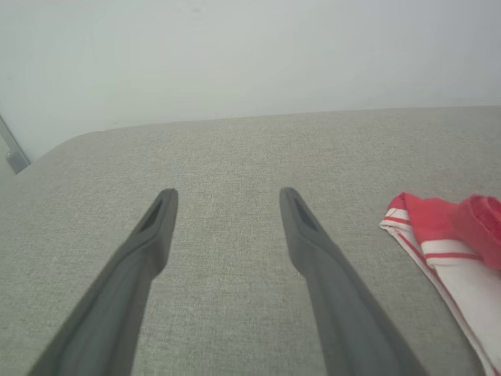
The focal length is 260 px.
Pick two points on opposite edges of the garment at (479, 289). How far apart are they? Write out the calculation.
True size ≈ 9.4 cm
Edge pixels: (479, 196), (479, 356)
Size in the image = 356 − 196 = 160 px
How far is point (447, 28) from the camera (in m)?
0.511
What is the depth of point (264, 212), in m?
0.243
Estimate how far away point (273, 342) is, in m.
0.161
